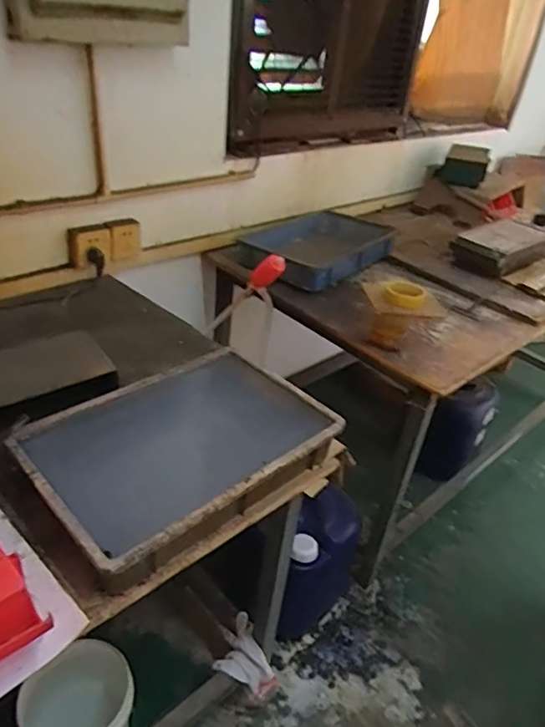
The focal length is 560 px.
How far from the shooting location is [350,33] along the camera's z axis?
1.92m

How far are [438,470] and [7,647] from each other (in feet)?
5.66

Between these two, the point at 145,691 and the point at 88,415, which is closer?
the point at 88,415

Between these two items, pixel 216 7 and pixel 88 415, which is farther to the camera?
pixel 216 7

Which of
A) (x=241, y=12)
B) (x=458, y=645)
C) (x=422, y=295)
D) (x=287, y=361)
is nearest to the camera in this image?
(x=422, y=295)

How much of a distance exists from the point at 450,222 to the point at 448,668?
1.66m

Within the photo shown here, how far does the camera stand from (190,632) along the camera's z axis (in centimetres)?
151.2

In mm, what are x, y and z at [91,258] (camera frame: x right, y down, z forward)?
(-439, -254, 1353)

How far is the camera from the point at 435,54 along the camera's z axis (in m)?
2.10

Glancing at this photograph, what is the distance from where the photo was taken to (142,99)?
1.31 meters

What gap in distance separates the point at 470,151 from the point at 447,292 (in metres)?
1.04

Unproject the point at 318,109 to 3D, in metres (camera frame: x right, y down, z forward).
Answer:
(0.146, -0.810, 1.783)

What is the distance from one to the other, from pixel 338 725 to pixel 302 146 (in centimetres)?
163.7

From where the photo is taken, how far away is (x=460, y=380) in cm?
123.7

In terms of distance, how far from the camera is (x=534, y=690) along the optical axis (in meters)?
1.45

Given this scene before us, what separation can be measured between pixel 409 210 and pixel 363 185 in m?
0.49

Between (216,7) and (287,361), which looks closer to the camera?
(216,7)

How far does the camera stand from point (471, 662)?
1.53 m

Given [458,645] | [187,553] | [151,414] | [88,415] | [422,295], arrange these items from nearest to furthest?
[187,553] → [88,415] → [151,414] → [422,295] → [458,645]

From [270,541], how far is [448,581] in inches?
34.53

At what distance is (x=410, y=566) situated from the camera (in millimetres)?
1762

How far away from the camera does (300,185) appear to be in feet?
5.83

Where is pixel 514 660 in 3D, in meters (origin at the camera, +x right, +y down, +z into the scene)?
(0.658, 0.809, 1.519)
